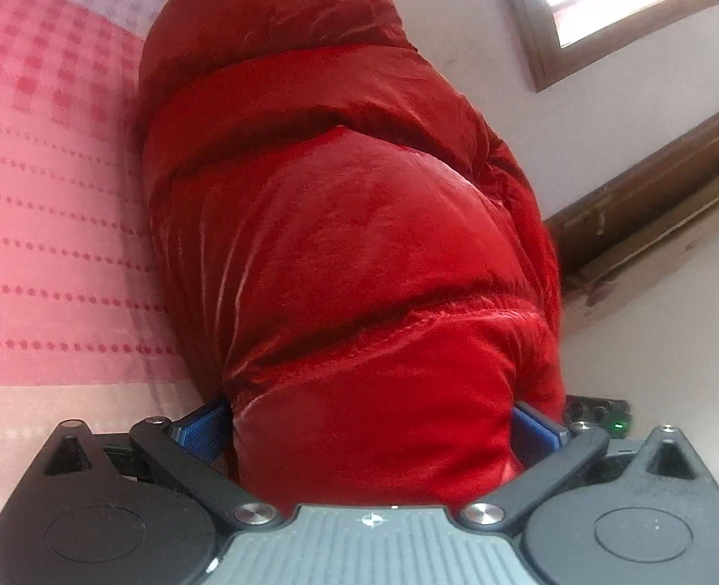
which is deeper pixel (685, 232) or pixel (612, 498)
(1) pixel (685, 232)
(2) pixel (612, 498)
1
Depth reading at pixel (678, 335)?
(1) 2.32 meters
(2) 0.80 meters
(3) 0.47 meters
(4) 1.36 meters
4
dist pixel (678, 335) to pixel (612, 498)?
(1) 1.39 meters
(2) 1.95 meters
2
